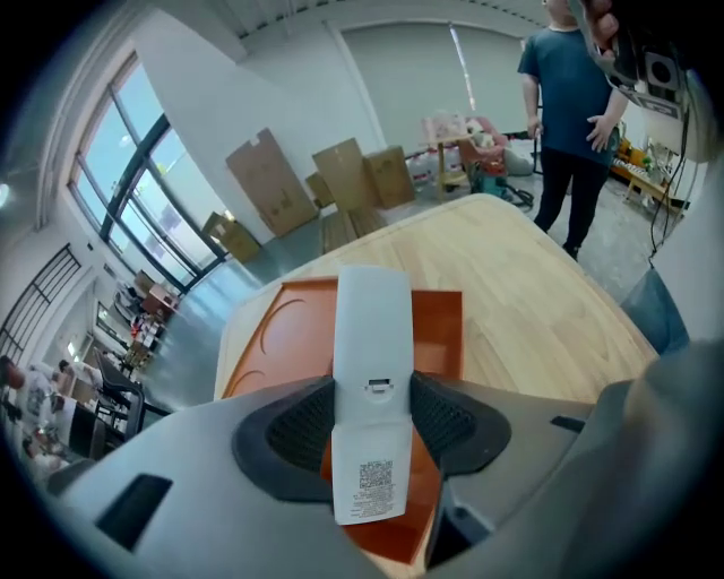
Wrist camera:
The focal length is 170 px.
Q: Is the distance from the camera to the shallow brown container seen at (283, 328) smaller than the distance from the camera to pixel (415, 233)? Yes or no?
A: Yes
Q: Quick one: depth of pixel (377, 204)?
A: About 94.0in.
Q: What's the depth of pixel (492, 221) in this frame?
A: Looks like 12.2in.
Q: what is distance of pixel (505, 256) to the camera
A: The depth is 9.7in.
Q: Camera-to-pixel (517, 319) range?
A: Depth: 7.2in.
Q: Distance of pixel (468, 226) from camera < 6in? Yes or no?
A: No
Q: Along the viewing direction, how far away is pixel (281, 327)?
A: Roughly 8.4in from the viewpoint.
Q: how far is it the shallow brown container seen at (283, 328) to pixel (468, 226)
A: I'd say 15.5in.
